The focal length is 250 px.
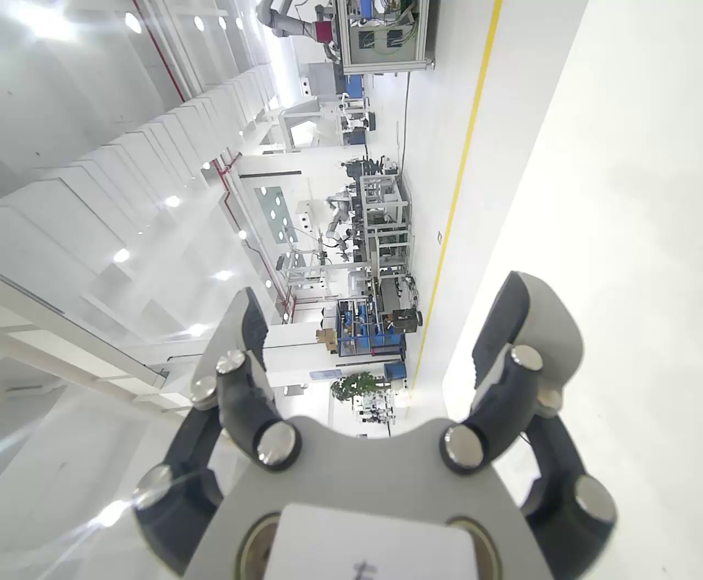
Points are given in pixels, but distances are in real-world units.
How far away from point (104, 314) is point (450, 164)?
202.14 inches

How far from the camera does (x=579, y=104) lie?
0.24 metres

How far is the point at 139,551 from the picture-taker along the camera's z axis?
362.6 centimetres

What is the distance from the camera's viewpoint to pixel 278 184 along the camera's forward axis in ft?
20.73

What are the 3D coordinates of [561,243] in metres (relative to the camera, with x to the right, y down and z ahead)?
(0.215, -0.032, 0.278)

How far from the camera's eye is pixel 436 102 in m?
2.50

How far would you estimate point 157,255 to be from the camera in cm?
412.6

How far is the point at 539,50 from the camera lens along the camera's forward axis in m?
1.16

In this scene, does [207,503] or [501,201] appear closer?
[207,503]

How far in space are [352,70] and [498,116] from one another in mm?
1750

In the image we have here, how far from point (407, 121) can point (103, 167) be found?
13.131ft

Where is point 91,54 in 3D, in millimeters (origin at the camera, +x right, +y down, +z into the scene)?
(-3569, -2749, 3053)

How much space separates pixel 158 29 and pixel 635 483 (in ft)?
20.66

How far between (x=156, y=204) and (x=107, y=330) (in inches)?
79.88

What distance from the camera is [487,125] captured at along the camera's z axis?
1.63 metres

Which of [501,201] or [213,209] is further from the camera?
[213,209]

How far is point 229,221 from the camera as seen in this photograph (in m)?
5.83

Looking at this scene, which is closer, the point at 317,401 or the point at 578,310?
the point at 578,310

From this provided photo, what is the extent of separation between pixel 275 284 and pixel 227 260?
1.54 meters

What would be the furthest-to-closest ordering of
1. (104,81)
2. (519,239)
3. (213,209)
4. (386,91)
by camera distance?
1. (213,209)
2. (386,91)
3. (104,81)
4. (519,239)

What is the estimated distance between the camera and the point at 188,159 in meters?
3.99

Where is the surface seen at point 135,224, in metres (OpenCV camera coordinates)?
(-3.303, -0.654, 3.405)

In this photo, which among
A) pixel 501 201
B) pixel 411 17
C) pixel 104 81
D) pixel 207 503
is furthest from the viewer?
pixel 104 81
